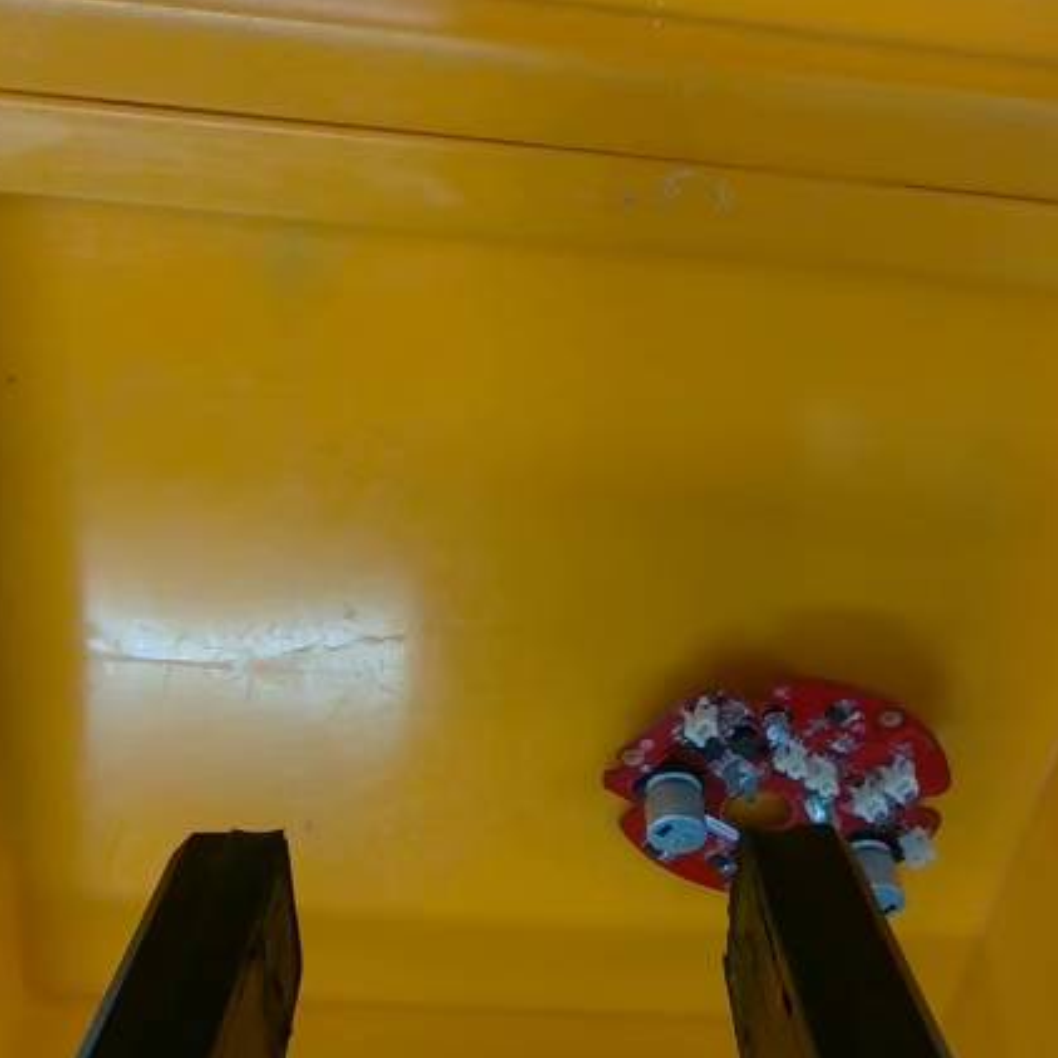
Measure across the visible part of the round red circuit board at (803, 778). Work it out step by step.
Actual size ≈ 8.7 cm
Edges: (627, 802), (945, 760)
Size in the image = √((945 - 627)² + (802 - 760)²) = 321 px
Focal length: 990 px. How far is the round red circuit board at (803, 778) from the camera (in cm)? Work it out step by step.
Distance = focal length · actual size / size in the image = 990 · 8.7 / 321 = 26.8 cm
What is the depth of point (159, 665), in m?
0.263
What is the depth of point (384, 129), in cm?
14.9
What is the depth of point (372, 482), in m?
0.243
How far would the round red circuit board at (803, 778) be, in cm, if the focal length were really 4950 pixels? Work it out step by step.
Distance = focal length · actual size / size in the image = 4950 · 8.7 / 321 = 134.2 cm
